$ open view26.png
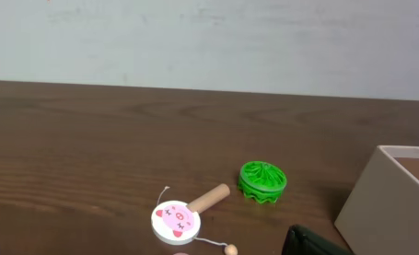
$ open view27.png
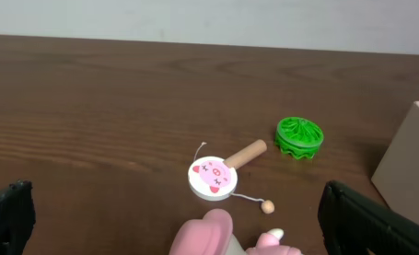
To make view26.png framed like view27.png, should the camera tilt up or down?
down
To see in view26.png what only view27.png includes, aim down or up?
down
